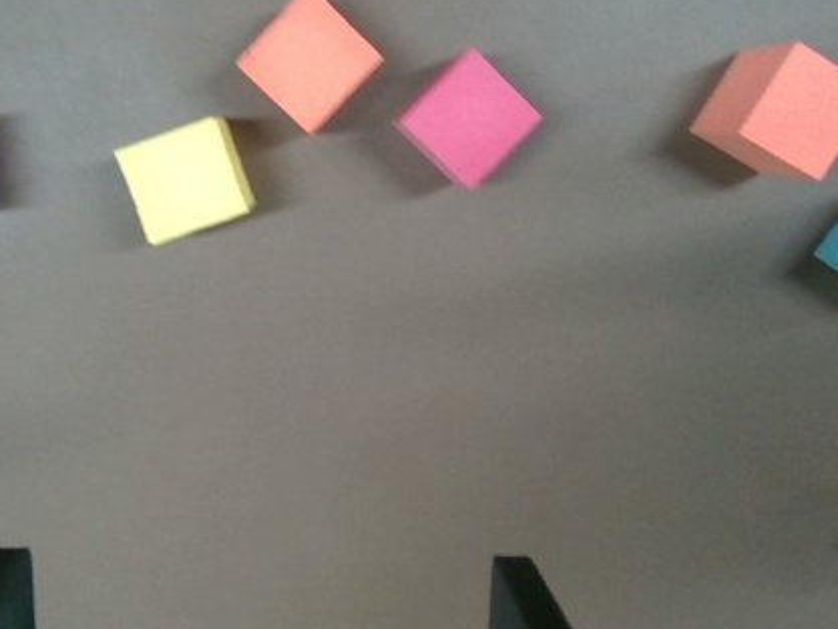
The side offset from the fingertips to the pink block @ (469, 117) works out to 0.103 m to the right.
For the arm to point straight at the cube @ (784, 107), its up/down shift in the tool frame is 0.151 m up.
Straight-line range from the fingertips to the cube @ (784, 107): 0.447 m.
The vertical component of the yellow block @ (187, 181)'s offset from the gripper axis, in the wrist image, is 0.107 m up.
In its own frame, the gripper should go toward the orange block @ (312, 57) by 0.010 m to the right and 0.179 m up.
